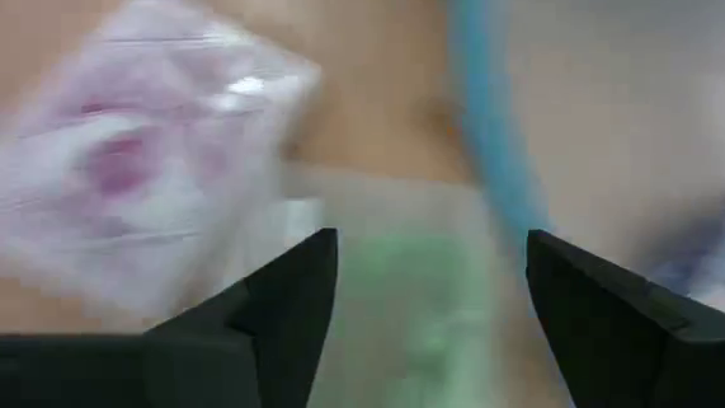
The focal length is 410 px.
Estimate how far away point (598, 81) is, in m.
0.192
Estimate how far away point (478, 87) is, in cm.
17.7
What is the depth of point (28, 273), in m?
0.121
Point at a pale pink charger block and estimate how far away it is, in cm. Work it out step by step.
Pixel: (145, 135)
Endpoints: (61, 290), (212, 14)
Size in the image = √((212 − 61)² + (290 − 14)²) = 315 px
True size ≈ 11.0 cm
Distance = focal length × true size / size in the image = 410 × 11.0 / 315 = 14.3 cm
